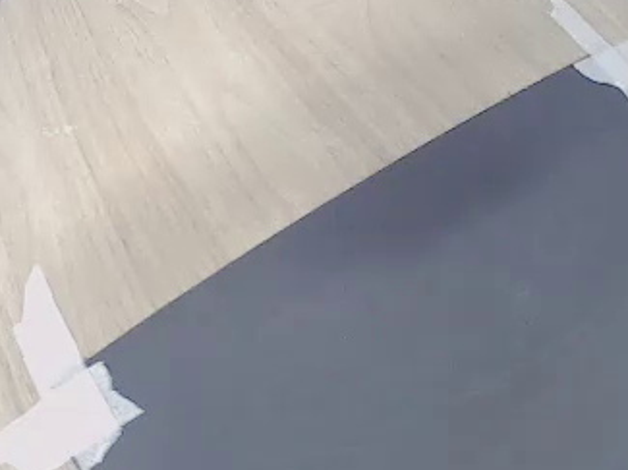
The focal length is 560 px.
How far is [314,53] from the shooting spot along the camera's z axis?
27.6 cm

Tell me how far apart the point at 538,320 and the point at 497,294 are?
0.023 metres

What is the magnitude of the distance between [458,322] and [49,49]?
29.2 centimetres

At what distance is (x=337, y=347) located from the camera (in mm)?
222

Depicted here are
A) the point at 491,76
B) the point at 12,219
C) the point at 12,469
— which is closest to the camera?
the point at 12,469

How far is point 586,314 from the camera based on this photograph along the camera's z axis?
0.742 ft

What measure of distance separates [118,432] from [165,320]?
5.5 cm

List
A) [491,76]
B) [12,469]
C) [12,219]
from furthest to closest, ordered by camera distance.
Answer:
[491,76] > [12,219] > [12,469]

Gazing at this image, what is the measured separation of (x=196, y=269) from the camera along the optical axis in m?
0.234

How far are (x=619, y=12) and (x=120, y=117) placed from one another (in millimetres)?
357

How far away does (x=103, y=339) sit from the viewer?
0.222 metres

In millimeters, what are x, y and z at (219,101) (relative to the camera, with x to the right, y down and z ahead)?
(-48, -68, 264)

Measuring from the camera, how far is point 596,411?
0.210 m

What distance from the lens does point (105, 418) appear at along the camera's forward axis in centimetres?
21.0

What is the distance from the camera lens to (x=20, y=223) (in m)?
0.242

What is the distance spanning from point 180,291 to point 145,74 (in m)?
0.126

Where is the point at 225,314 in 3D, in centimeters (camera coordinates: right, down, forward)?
(-3.7, 3.3, 22.7)

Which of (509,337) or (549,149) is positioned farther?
(549,149)

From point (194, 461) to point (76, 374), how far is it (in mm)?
67

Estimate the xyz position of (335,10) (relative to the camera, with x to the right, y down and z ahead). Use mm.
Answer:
(11, -131, 288)

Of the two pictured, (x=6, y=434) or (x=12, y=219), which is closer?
(x=6, y=434)

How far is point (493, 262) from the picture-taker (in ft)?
0.771

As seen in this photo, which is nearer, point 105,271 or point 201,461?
point 201,461
